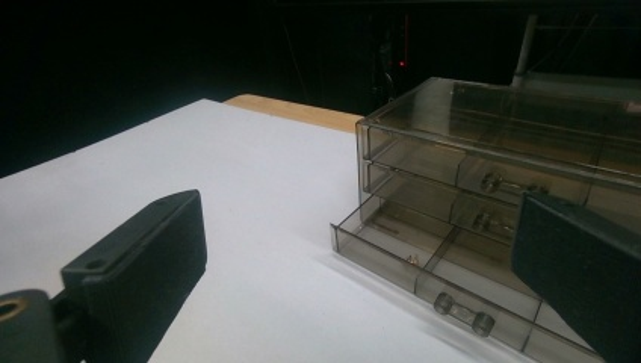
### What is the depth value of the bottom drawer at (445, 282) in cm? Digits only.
21

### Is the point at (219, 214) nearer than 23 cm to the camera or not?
no

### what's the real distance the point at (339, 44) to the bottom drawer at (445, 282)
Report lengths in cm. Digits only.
180

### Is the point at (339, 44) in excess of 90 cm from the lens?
yes

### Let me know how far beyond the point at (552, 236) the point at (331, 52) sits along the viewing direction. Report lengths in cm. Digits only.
171

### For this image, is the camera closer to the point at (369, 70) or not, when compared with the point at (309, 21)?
no

